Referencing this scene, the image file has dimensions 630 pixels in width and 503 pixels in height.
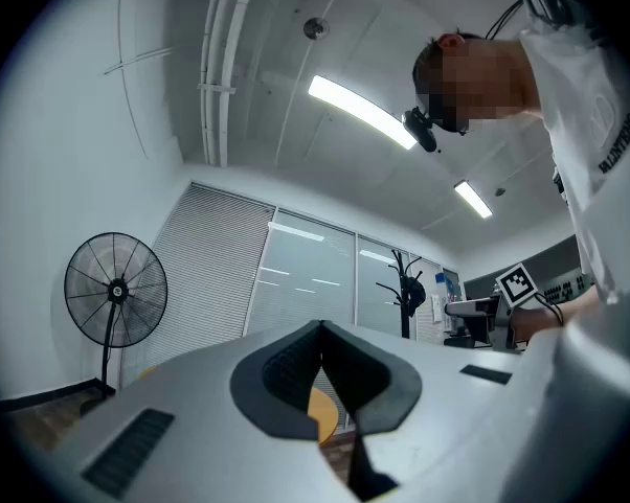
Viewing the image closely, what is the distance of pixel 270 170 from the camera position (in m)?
1.993

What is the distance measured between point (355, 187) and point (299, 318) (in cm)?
223.4

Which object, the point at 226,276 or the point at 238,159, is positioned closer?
the point at 226,276

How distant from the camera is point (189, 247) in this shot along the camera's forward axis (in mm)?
1300

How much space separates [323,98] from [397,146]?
1561mm

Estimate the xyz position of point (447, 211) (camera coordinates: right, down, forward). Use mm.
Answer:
(3037, -891, 2921)

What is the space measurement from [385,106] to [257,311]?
2668 mm

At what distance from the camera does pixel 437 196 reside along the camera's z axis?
264.0 centimetres

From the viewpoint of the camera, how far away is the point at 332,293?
1.698 meters

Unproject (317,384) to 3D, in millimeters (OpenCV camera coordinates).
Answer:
(23, 1252, 1239)

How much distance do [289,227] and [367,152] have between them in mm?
1780

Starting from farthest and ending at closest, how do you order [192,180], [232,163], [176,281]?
1. [232,163]
2. [192,180]
3. [176,281]

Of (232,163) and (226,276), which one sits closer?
(226,276)

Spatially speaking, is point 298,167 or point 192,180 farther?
point 298,167

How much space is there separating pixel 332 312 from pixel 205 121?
2.438m

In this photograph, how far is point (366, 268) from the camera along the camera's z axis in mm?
2010

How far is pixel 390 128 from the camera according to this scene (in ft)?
4.033

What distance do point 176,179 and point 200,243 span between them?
0.939 m

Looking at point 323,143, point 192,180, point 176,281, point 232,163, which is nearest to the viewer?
point 176,281

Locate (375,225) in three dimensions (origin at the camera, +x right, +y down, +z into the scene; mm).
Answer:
(964, -417, 2409)

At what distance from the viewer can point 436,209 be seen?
2931 mm

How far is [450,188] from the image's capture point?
2.428 m

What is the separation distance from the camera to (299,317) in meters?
1.475
